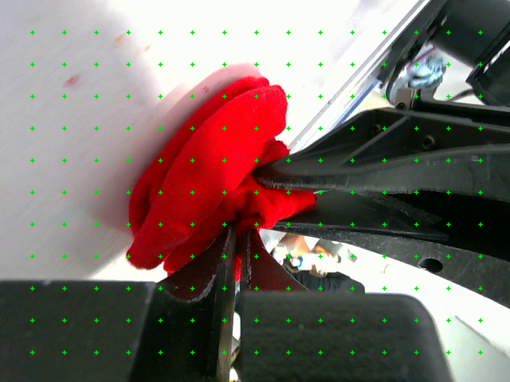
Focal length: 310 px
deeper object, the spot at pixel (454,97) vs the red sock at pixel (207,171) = the spot at pixel (454,97)
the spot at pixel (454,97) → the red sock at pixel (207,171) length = 35.2 inches
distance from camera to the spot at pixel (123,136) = 3.1 inches
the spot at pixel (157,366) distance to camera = 1.5 inches
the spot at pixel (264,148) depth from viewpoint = 5.3 inches
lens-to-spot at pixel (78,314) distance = 1.2 inches
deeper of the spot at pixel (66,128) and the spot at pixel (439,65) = the spot at pixel (439,65)
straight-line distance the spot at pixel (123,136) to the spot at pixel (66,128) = 0.6 inches
